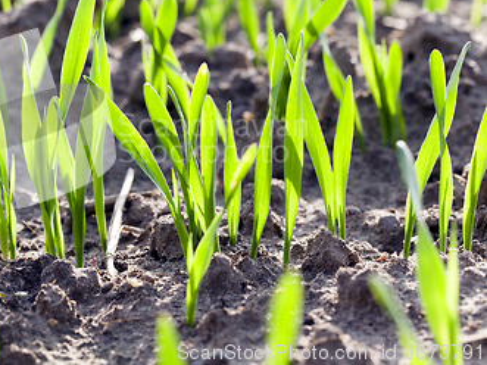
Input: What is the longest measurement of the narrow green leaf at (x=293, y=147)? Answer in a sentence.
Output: Lengthwise, the narrow green leaf at (x=293, y=147) comes in at around 7.1 centimeters.
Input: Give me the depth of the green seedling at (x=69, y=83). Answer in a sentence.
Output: The depth of the green seedling at (x=69, y=83) is 36.5 centimeters.
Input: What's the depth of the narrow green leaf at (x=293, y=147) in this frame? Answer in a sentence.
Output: Relative to the camera, the narrow green leaf at (x=293, y=147) sits at a depth of 35.1 centimeters.
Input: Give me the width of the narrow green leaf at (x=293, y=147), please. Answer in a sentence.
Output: The estimated width of the narrow green leaf at (x=293, y=147) is 0.5 centimeters.
